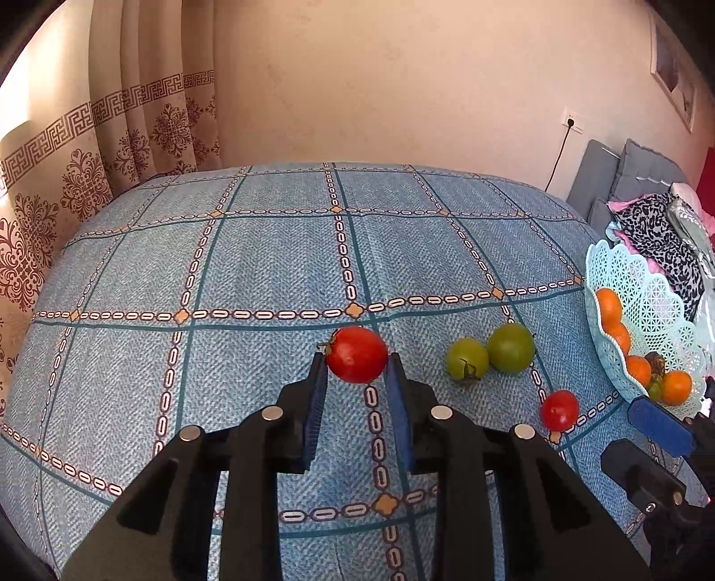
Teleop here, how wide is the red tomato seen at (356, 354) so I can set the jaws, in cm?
2.8 centimeters
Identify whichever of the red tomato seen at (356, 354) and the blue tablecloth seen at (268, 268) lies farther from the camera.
the blue tablecloth
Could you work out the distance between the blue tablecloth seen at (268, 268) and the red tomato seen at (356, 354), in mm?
129 millimeters
